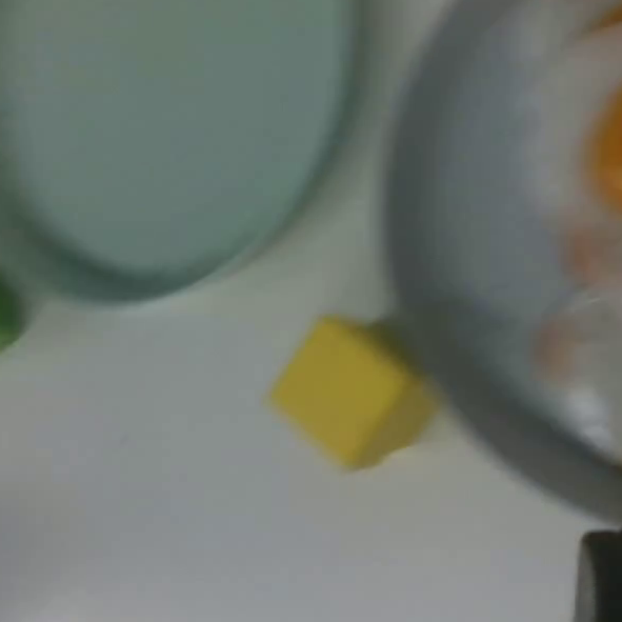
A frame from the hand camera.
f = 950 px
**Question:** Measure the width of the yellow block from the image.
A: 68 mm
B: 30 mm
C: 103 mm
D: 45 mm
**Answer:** D: 45 mm

